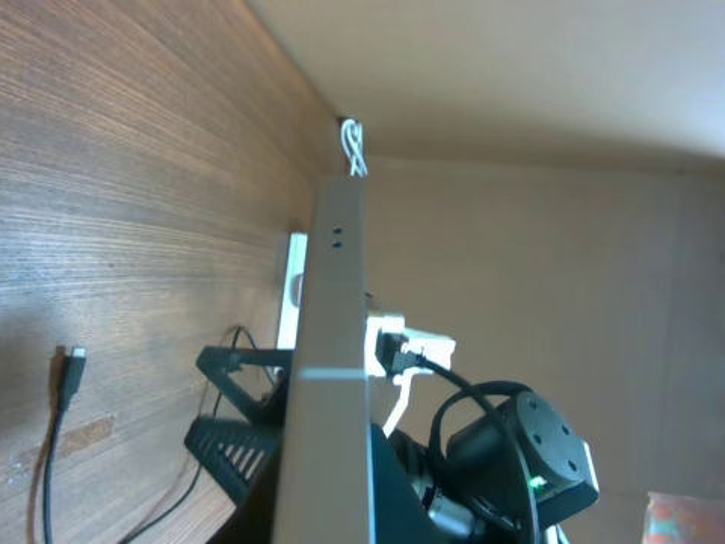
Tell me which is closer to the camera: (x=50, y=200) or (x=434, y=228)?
(x=50, y=200)

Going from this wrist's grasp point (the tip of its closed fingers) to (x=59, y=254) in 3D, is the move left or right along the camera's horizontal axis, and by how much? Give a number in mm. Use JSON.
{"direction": "left", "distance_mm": 174}

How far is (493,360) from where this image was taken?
1022 millimetres

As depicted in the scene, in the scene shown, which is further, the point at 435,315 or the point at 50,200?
the point at 435,315

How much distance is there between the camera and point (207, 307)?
467 millimetres

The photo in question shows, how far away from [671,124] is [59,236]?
803mm

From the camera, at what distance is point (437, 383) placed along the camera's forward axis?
1018 mm

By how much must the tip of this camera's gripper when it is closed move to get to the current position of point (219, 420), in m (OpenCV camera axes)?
(-0.062, 0.038, 0.137)

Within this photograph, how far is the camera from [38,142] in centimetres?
25.8

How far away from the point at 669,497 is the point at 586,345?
1.129 ft

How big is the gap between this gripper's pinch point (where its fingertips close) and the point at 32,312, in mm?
249

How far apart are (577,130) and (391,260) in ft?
1.416

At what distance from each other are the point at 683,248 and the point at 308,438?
110.6cm

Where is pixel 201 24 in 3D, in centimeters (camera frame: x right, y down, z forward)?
(-13.4, -20.6, 40.0)

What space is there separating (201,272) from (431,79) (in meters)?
0.397

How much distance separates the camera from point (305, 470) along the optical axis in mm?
67

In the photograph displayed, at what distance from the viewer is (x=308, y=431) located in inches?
2.84

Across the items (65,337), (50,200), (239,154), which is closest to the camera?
(50,200)

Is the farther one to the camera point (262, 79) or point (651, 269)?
point (651, 269)

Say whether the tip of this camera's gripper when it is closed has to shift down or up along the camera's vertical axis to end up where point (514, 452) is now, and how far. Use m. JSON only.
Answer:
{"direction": "down", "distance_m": 0.064}

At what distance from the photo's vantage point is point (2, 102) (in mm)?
234

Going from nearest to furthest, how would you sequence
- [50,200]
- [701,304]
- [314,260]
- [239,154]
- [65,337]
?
[314,260] → [50,200] → [65,337] → [239,154] → [701,304]

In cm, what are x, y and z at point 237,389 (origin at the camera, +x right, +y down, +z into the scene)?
(-8.5, 8.0, 32.8)

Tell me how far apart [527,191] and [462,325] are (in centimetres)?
30.4

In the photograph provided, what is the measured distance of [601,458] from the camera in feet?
3.291

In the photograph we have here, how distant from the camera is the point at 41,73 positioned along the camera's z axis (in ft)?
0.833

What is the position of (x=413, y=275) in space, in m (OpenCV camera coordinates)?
(0.105, 0.008, 1.047)
